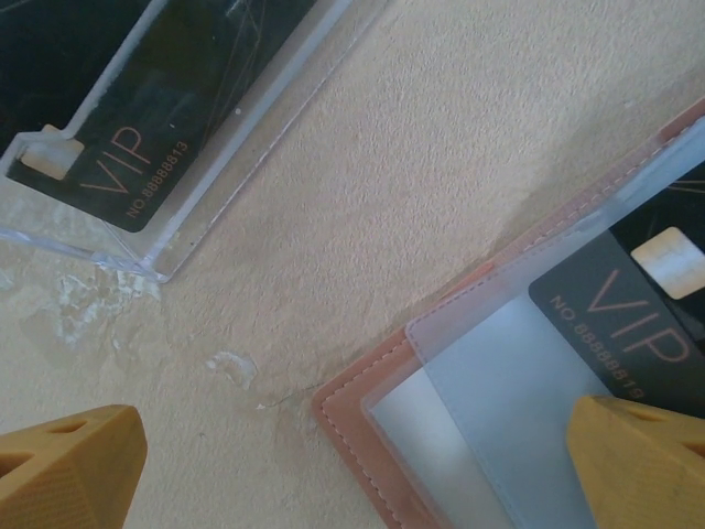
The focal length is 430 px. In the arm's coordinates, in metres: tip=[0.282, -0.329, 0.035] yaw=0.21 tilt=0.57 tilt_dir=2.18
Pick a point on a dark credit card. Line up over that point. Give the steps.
Dark credit card: pixel (622, 320)
Going straight down, the gripper lands at: (367, 399)
Offset right in the picture ≈ 0.055 m
Offset up in the picture ≈ 0.022 m
Picture right, in the arm's axes = (cos(yaw), sin(yaw)) = (cos(0.21), sin(0.21)) = (0.978, 0.208)
Picture up, in the arm's axes = (-sin(yaw), cos(yaw)) = (-0.208, 0.978)
Move = offset right * picture right + offset up * picture up = 0.055 * (0.978, 0.208) + 0.022 * (-0.208, 0.978) = (0.049, 0.033) m
New position = tip + move = (0.282, -0.329) + (0.049, 0.033) = (0.331, -0.296) m
Length of the move = sqrt(0.049^2 + 0.033^2) = 0.059 m
Lined up before the move (within 0.02 m)? 0.059 >= 0.02, so no
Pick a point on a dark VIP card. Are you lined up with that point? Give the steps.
Dark VIP card: pixel (121, 165)
Going straight down, the gripper lands at: (367, 399)
Offset right in the picture ≈ -0.055 m
Offset up in the picture ≈ 0.058 m
Picture right, in the arm's axes = (cos(yaw), sin(yaw)) = (cos(0.21), sin(0.21)) = (0.978, 0.208)
Picture up, in the arm's axes = (-sin(yaw), cos(yaw)) = (-0.208, 0.978)
Move = offset right * picture right + offset up * picture up = -0.055 * (0.978, 0.208) + 0.058 * (-0.208, 0.978) = (-0.066, 0.045) m
New position = tip + move = (0.282, -0.329) + (-0.066, 0.045) = (0.216, -0.284) m
Length of the move = sqrt((-0.066)^2 + 0.045^2) = 0.080 m
Lined up (within 0.02 m)? 0.080 >= 0.02, so no
